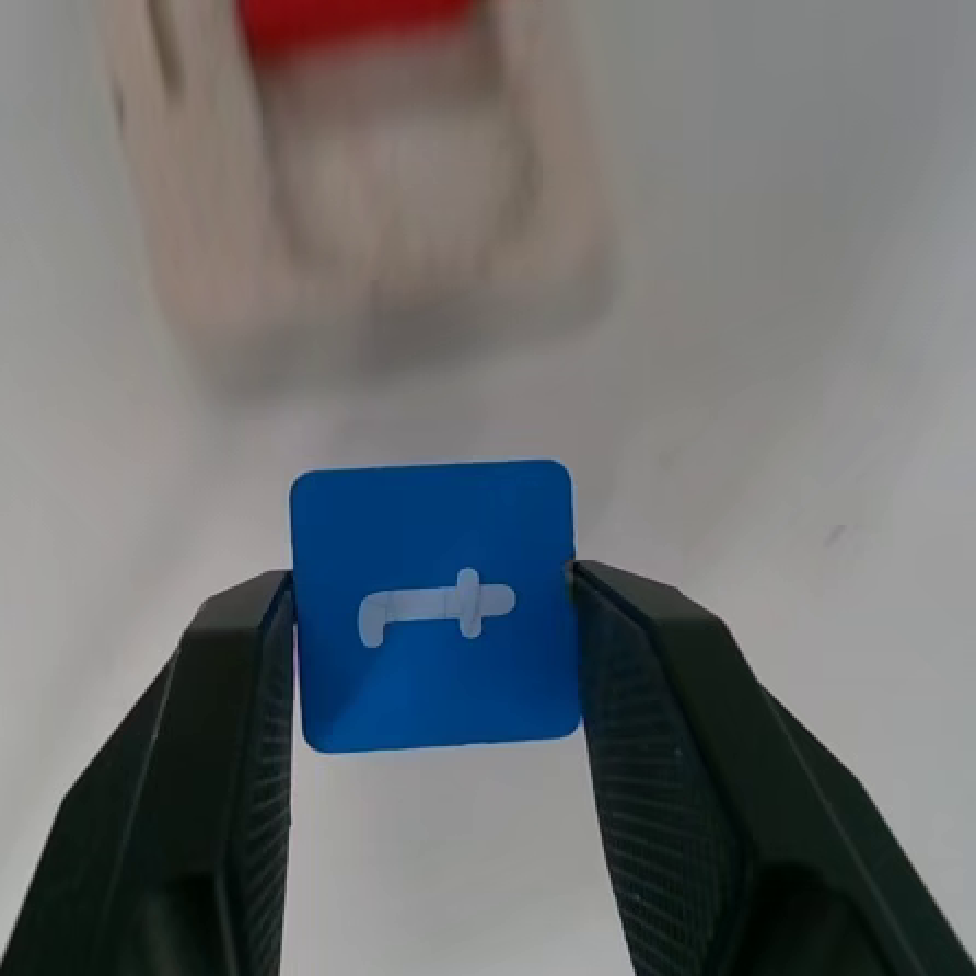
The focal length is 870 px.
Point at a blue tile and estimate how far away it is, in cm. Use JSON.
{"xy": [436, 602], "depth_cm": 9.6}
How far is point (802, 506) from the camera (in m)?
0.140
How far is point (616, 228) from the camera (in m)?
0.133
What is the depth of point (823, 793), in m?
0.063
